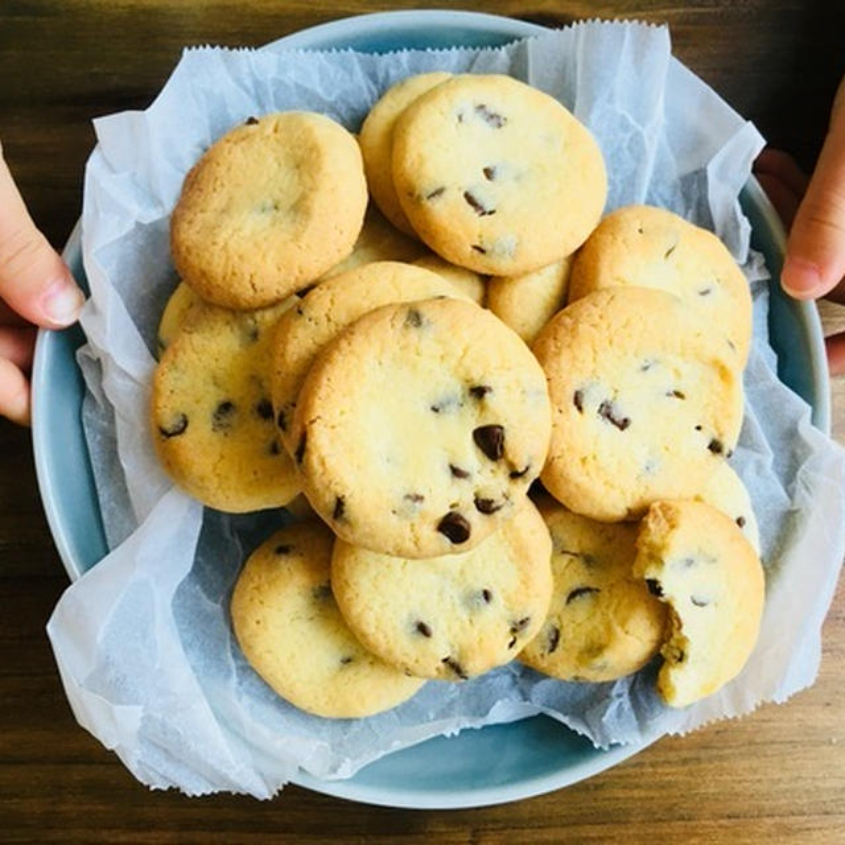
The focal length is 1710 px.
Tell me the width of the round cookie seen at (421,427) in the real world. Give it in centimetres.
About 6.4 centimetres across.
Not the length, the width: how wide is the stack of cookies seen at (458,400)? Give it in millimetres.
My estimate is 156 millimetres.
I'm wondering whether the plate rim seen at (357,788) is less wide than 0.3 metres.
Yes.
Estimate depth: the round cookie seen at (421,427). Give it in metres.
Roughly 0.417 metres from the viewpoint.
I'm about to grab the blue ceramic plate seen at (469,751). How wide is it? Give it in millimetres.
It measures about 217 millimetres.
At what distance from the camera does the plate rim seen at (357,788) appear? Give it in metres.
That's 0.462 metres.
